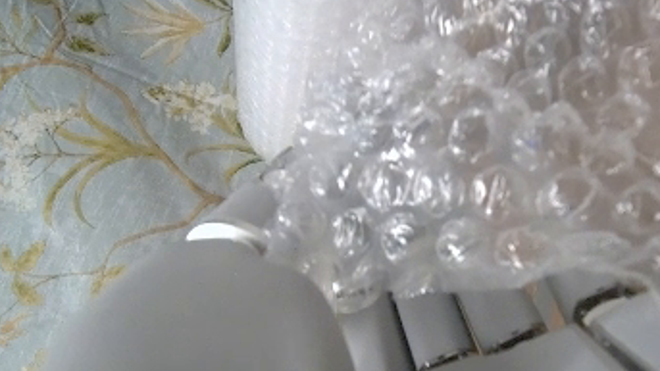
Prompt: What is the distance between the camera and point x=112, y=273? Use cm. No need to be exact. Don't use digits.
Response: forty-four centimetres

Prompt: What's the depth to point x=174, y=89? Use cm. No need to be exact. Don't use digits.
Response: fifty-nine centimetres

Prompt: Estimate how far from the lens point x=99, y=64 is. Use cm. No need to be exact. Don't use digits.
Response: fifty-eight centimetres

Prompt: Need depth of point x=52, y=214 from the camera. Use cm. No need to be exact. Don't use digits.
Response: forty-seven centimetres

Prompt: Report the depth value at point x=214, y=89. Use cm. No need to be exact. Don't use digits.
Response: sixty centimetres

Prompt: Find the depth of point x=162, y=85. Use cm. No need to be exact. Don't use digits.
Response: fifty-nine centimetres

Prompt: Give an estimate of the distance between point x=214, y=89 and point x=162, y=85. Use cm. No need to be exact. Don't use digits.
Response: six centimetres

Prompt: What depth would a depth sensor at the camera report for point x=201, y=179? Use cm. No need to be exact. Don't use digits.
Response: fifty-three centimetres

